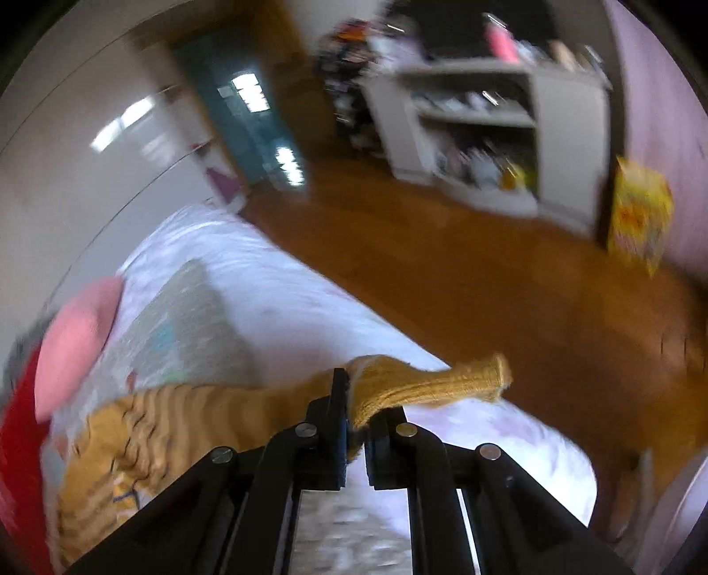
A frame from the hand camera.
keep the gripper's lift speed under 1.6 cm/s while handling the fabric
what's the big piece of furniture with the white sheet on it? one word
bed
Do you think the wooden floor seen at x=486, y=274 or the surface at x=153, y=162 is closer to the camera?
the wooden floor seen at x=486, y=274
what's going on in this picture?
a black gripper is holding part of a mustard-yellow striped garment over a bed in a room with a brown floor and a white cabinet.
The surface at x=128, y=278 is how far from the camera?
roughly 0.73 meters
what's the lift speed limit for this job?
1.6 cm/s
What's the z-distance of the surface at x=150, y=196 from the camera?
roughly 1.47 meters
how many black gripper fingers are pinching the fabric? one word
two
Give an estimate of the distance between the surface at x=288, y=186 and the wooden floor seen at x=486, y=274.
roughly 1.85 meters
